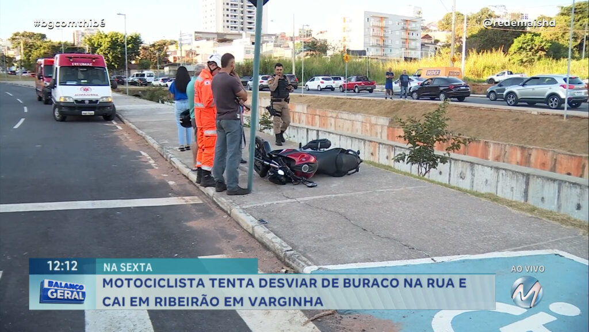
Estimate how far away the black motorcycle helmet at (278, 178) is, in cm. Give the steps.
Edges: (267, 178), (289, 178)
Actual size ~ 34.0 cm
Size in pixels = 289 - 267 = 22 px
Focal length ~ 520 px
Depth = focal length * actual size / size in pixels = 520 * 34.0 / 22 = 803.6 cm
